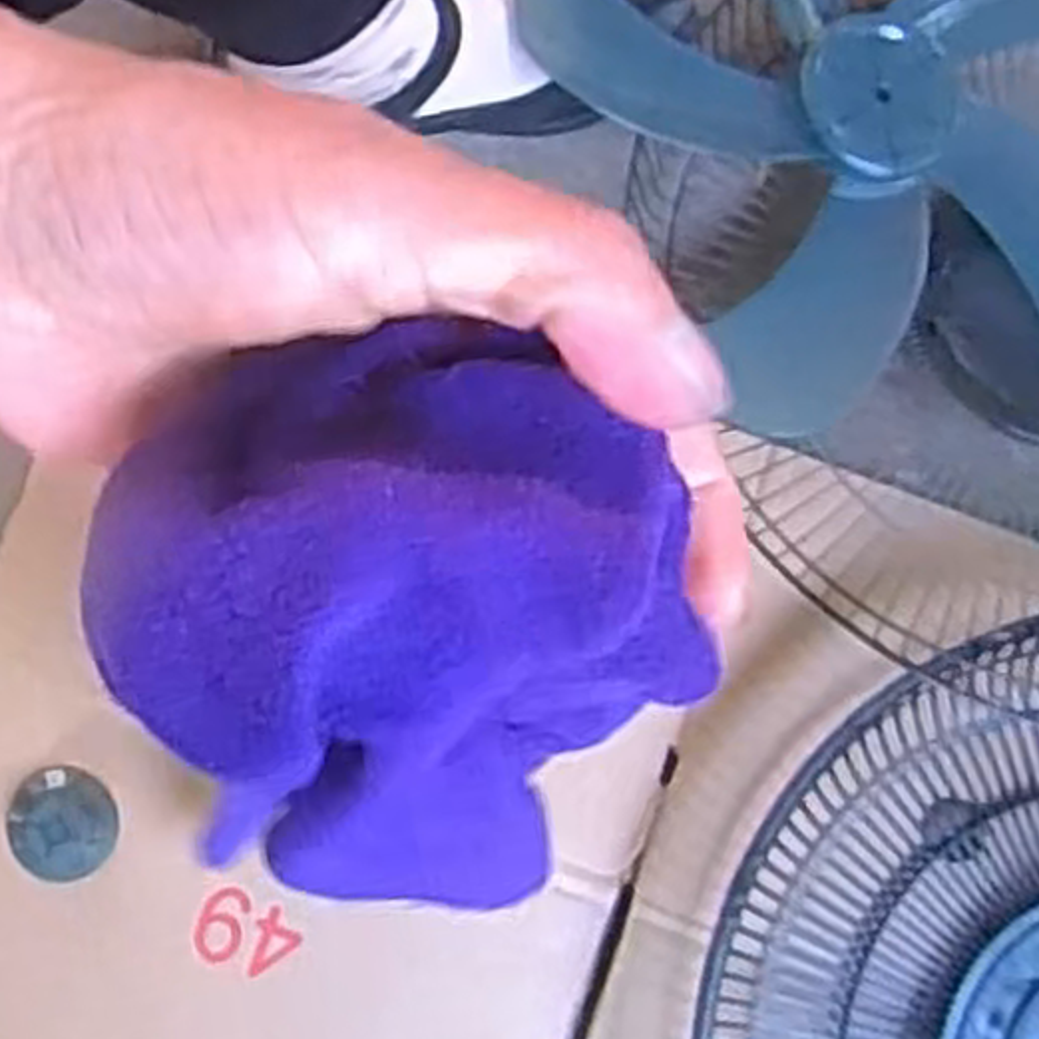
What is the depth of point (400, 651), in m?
0.18
